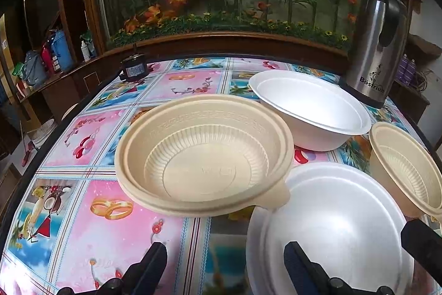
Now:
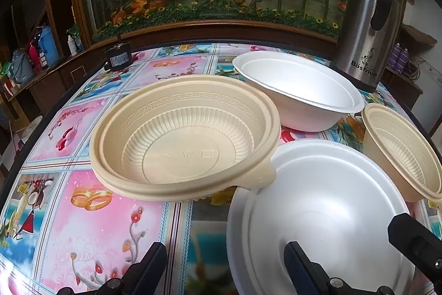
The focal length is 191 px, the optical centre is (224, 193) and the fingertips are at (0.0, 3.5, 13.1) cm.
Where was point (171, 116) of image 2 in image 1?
[190, 132]
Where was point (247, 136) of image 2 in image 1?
[262, 156]
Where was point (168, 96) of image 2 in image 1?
[188, 113]
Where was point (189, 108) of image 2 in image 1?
[207, 126]
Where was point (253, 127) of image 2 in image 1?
[268, 148]
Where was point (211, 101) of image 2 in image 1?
[229, 120]
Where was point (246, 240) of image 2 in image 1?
[262, 253]
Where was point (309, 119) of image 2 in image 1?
[320, 140]
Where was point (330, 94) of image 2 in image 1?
[340, 115]
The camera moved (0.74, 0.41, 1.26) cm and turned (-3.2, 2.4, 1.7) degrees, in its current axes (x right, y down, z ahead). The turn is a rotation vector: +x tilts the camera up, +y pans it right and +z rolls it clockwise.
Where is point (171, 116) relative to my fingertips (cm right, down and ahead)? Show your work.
Match in image 1: (190, 132)
Lens distortion: small
Without the rotation = (190, 132) rotated by (3.2, -2.4, -1.7) degrees = (179, 121)
Parallax in x = 179 - 171 = 8 px, too small to triangulate
Depth: about 18.1 cm
Right of the camera: about -5.5 cm
Down from the camera: about -8.0 cm
From the fingertips = (right, down, depth) - fingertips = (-5.5, -8.0, 18.1) - (0.0, 3.5, 13.1) = (-5.5, -11.5, 5.0) cm
Is that point where the fingertips would close? no
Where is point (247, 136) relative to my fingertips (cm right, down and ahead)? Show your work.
Match in image 1: (262, 156)
Lens distortion: small
Without the rotation = (262, 156) rotated by (3.2, -2.4, -1.7) degrees = (253, 144)
Parallax in y = 144 - 136 = 8 px, too small to triangulate
Depth: about 16.5 cm
Right of the camera: about 2.0 cm
Down from the camera: about -5.1 cm
From the fingertips = (right, down, depth) - fingertips = (2.0, -5.1, 16.5) - (0.0, 3.5, 13.1) = (2.0, -8.6, 3.4) cm
Is that point where the fingertips would close? no
